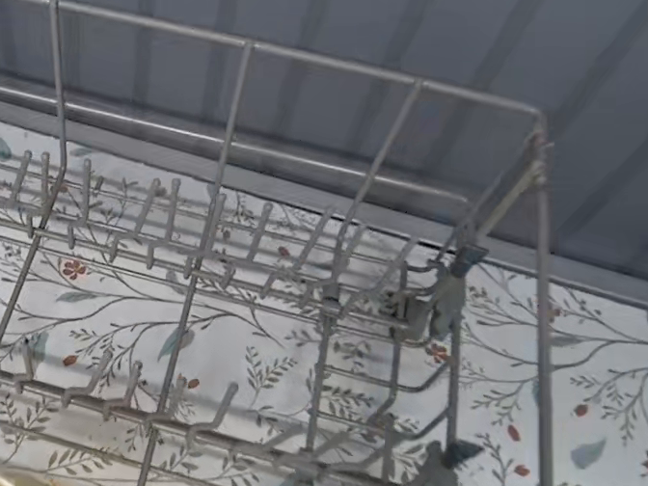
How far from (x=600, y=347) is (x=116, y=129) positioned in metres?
0.39

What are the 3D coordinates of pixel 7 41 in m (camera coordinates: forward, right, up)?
(0.493, -0.251, 0.154)

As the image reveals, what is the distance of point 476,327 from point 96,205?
0.946 ft

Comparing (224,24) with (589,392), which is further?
(589,392)

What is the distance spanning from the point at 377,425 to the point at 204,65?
269 mm

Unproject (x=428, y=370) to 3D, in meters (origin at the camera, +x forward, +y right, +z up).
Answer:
(0.482, 0.066, -0.084)

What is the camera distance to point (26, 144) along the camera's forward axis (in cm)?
49.3

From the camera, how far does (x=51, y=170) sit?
1.589 ft

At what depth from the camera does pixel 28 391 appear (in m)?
0.38

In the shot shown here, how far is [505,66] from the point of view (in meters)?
0.47

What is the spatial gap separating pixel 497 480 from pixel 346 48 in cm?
28.0

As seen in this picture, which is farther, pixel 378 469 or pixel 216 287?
pixel 216 287

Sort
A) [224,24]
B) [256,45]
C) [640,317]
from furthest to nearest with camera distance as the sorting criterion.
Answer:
[640,317] > [224,24] > [256,45]

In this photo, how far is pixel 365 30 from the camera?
0.46 m

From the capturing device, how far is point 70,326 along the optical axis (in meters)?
0.42

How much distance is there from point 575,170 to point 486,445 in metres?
0.19

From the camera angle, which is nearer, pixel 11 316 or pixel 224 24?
pixel 11 316

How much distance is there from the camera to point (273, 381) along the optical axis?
440mm

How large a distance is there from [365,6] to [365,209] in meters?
0.15

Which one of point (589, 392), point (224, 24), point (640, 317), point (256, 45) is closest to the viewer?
point (256, 45)

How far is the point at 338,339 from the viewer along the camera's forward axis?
1.553 feet

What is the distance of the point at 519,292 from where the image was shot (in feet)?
1.77

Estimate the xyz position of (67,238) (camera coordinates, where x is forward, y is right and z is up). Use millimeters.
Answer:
(451, -186, 5)
